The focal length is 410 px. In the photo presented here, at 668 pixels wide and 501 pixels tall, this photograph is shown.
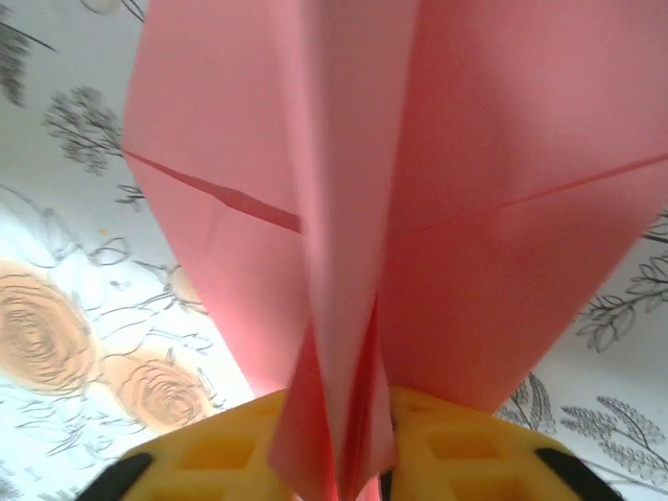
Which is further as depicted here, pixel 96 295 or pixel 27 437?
pixel 27 437

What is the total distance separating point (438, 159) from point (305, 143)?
0.03m

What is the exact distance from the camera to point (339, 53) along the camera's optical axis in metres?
0.07

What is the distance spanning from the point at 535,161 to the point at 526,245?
17mm

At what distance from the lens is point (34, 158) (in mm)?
95

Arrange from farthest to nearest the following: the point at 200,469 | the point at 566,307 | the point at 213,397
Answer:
the point at 213,397 > the point at 566,307 > the point at 200,469

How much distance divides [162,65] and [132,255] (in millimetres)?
45

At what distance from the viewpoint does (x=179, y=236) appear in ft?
0.31

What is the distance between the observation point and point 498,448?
6.5 cm

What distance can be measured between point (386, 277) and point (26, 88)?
0.09 metres

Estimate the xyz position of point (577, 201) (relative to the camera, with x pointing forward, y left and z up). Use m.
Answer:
(0.078, -0.047, 0.009)

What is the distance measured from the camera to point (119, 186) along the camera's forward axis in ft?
0.31

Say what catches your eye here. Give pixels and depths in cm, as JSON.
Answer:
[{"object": "salmon-pink paper plane", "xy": [459, 188], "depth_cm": 8.1}]

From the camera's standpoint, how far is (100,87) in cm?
8.7

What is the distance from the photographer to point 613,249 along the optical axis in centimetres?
8.1

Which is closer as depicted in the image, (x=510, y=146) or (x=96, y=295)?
(x=510, y=146)

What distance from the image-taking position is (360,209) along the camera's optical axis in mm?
85

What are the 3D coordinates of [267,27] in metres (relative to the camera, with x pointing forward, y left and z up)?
(0.078, 0.013, 0.043)
